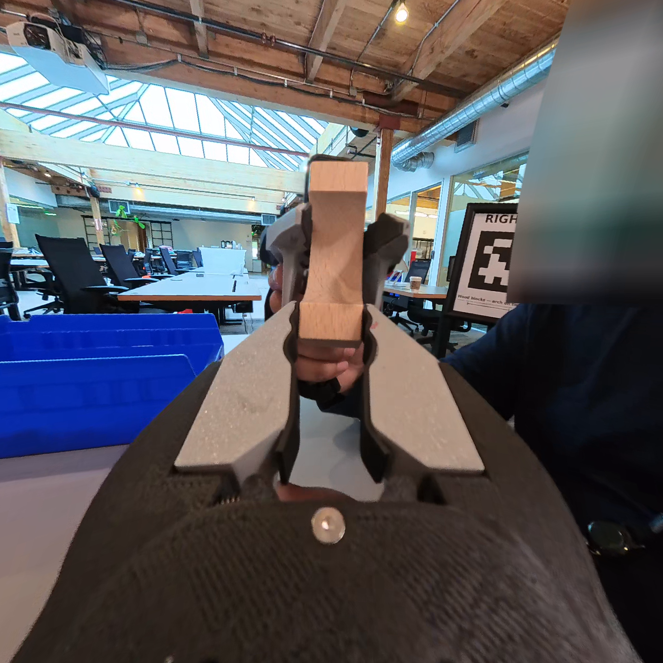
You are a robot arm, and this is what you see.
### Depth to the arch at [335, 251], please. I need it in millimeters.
147

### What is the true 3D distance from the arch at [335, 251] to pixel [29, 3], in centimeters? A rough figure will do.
518

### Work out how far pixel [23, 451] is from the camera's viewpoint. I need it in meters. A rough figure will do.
0.27

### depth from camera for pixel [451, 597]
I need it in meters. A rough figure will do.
0.04

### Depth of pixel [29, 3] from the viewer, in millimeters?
2798

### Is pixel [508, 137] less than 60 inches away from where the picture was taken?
no

